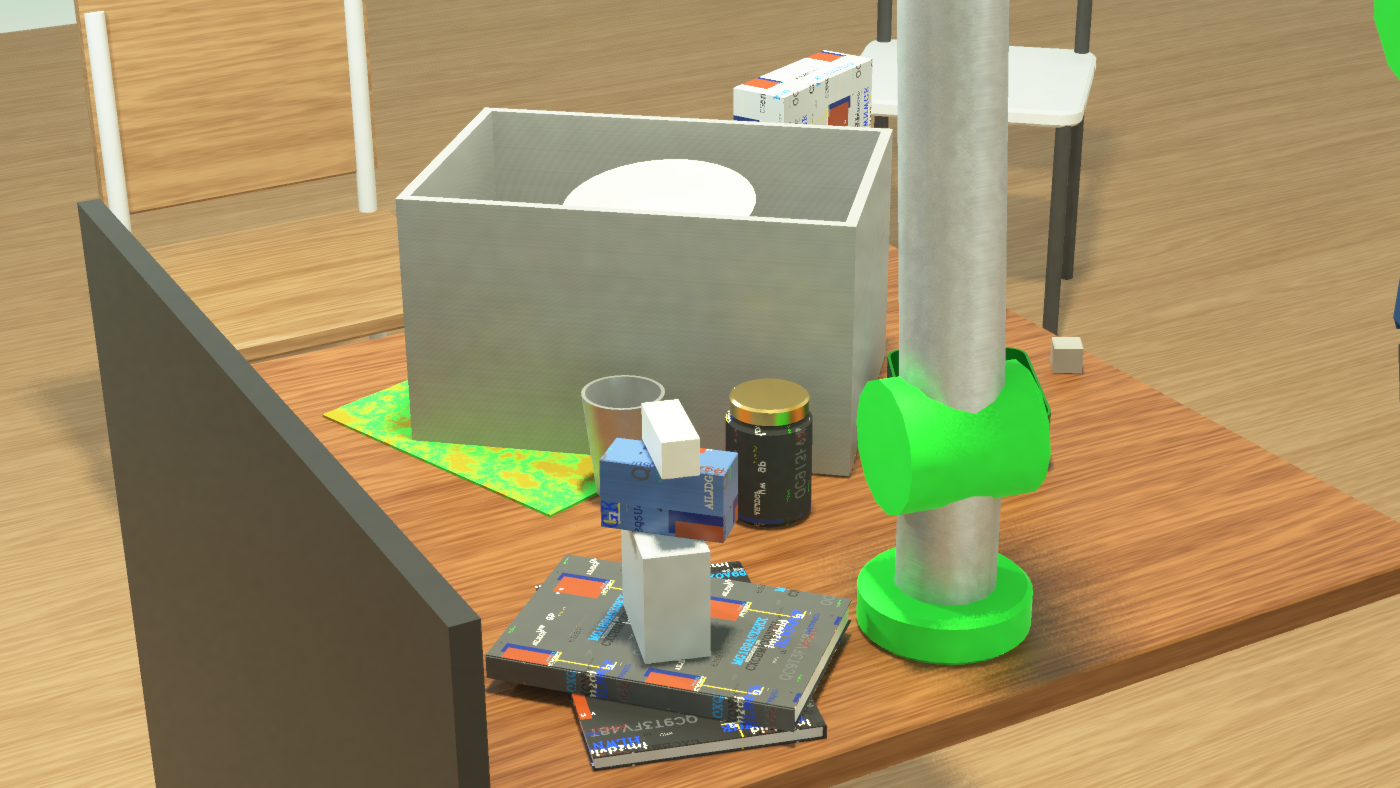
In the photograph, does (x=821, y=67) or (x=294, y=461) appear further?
(x=821, y=67)

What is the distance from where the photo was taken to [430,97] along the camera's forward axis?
17.709 ft

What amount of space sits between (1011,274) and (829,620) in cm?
282.9

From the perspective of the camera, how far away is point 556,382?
5.848 ft

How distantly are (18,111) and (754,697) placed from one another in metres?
4.363

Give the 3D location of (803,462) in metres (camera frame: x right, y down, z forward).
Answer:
(0.082, 0.054, 1.673)

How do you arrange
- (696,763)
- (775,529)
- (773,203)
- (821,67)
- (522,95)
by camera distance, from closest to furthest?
(696,763) → (775,529) → (773,203) → (821,67) → (522,95)

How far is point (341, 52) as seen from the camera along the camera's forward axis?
10.292 ft

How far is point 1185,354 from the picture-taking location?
3.881 metres

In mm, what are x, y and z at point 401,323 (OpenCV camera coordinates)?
(-406, -96, 2891)

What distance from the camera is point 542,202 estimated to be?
1.992 metres

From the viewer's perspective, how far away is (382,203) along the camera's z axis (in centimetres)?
466.2

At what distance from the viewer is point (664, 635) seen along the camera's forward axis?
1.442 m

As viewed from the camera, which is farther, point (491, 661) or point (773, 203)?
point (773, 203)

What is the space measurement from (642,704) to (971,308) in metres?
0.347

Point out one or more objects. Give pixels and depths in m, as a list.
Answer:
- box (667, 595): 1.430 m
- book (730, 684): 1.426 m

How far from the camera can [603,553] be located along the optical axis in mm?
1652

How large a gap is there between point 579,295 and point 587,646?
0.376 metres
